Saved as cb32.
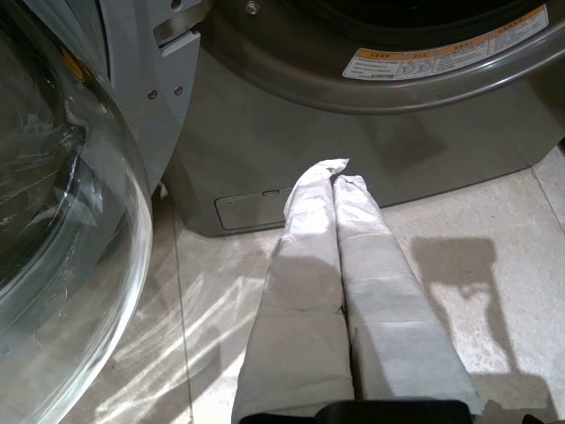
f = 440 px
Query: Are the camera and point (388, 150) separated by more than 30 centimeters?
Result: yep
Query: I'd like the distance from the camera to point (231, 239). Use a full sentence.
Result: The z-distance from the camera to point (231, 239) is 74.6 centimeters.
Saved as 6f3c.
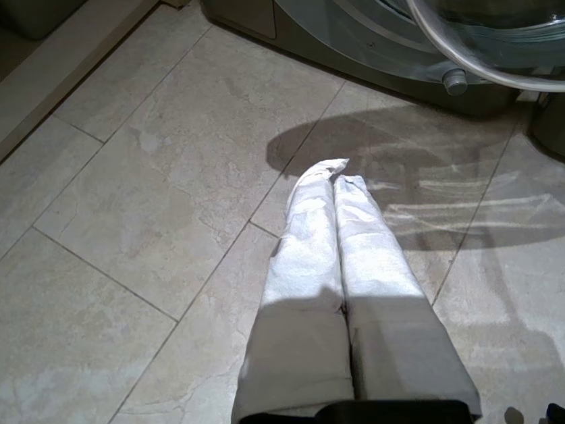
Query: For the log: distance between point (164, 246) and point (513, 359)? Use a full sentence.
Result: Between point (164, 246) and point (513, 359), the distance is 57.7 centimeters.
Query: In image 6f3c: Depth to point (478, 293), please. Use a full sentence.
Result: The depth of point (478, 293) is 69.2 centimeters.
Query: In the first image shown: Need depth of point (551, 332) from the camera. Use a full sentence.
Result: The image puts point (551, 332) at a depth of 67.5 centimeters.
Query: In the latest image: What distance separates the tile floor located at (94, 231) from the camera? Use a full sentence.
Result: Measured from the camera, the tile floor located at (94, 231) is 77.6 centimeters away.
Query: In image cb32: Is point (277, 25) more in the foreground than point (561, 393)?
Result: yep
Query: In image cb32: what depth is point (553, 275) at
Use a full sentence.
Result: The distance between the camera and point (553, 275) comes out to 71.5 centimeters.
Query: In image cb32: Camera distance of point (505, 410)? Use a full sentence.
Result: Measured from the camera, point (505, 410) is 62.9 centimeters away.
